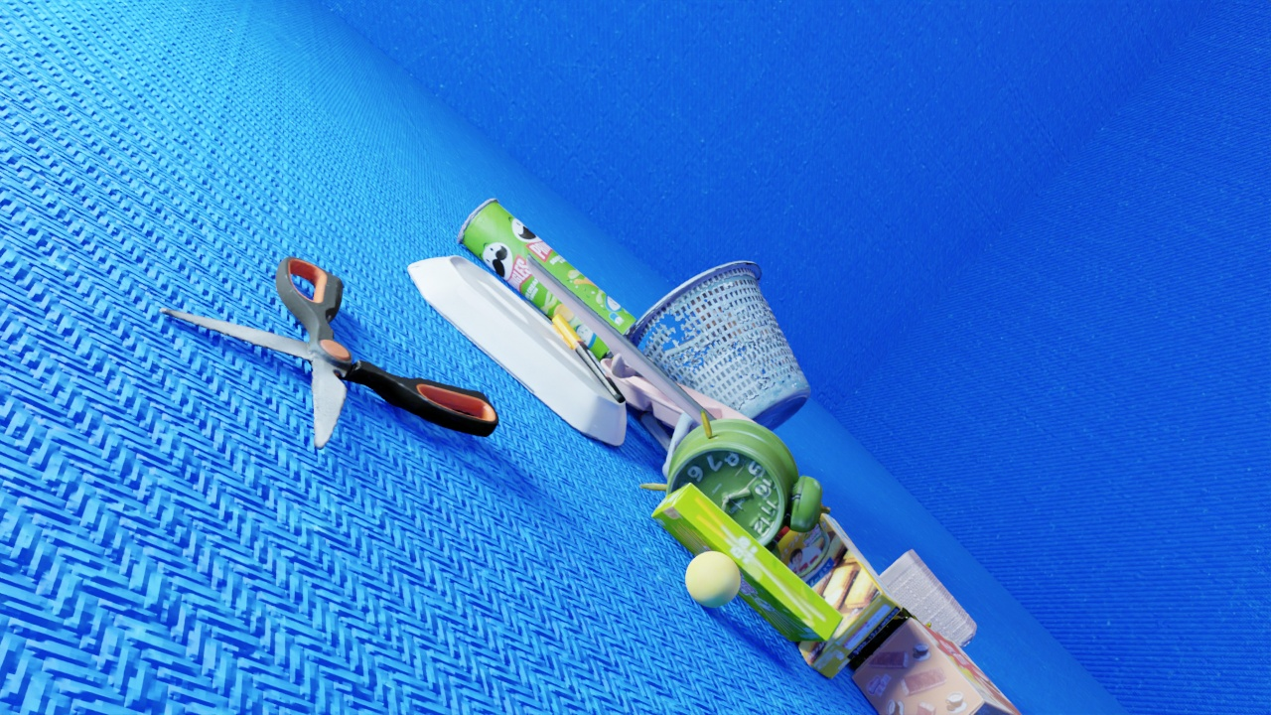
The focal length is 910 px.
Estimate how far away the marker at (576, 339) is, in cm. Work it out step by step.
Edges: (553, 315), (608, 357)
Physical size across the view ≈ 8.7 cm
Apparent size = √((608 − 553)² + (357 − 315)²) = 69 px
Depth = focal length × physical size / apparent size = 910 × 8.7 / 69 = 114.7 cm
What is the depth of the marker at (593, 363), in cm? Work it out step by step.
Edges: (553, 315), (623, 402)
Physical size across the view ≈ 10.8 cm
Apparent size = √((623 − 553)² + (402 − 315)²) = 112 px
Depth = focal length × physical size / apparent size = 910 × 10.8 / 112 = 87.8 cm
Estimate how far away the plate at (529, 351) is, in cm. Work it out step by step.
Edges: (415, 262), (625, 439)
Physical size across the view ≈ 26.6 cm
Apparent size = √((625 − 415)² + (439 − 262)²) = 275 px
Depth = focal length × physical size / apparent size = 910 × 26.6 / 275 = 88.0 cm
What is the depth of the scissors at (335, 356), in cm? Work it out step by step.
Edges: (163, 309), (496, 424)
Physical size across the view ≈ 21.3 cm
Apparent size = √((496 − 163)² + (424 − 309)²) = 352 px
Depth = focal length × physical size / apparent size = 910 × 21.3 / 352 = 55.1 cm
